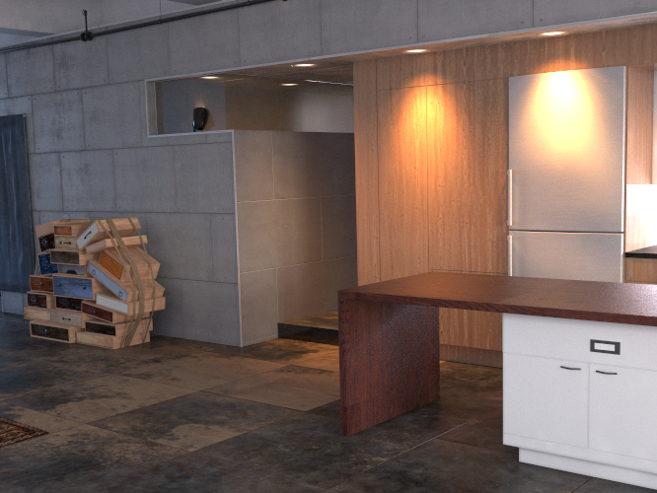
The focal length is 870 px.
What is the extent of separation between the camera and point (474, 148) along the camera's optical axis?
742 centimetres

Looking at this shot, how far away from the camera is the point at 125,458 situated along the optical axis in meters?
5.33

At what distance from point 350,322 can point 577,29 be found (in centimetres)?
284

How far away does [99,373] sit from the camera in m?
7.70

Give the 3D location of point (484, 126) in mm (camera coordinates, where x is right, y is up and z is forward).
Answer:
(1305, 999, 7345)

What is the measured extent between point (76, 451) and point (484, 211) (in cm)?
384

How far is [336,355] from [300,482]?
11.0 ft

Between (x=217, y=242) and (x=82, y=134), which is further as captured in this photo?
(x=82, y=134)

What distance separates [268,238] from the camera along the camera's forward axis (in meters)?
8.96

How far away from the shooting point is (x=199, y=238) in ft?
29.3

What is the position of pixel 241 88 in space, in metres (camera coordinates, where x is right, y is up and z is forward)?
(-0.88, 1.59, 8.85)

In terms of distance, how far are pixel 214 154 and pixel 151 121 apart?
1.05m

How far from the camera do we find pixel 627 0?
19.8ft

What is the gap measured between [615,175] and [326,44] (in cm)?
272

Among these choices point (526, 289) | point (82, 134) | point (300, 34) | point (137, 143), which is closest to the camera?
point (526, 289)

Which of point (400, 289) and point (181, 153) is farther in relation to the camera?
point (181, 153)

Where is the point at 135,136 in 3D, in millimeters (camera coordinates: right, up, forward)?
(-2072, 1178, 9422)

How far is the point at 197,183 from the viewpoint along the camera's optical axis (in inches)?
350

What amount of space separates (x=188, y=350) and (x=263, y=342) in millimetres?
778

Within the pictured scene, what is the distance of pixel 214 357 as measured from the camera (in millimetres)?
8230

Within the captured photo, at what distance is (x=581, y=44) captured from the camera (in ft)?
22.2

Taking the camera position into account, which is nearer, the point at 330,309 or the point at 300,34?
the point at 300,34

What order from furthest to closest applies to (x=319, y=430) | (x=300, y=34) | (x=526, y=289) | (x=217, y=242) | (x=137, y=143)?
(x=137, y=143)
(x=217, y=242)
(x=300, y=34)
(x=319, y=430)
(x=526, y=289)
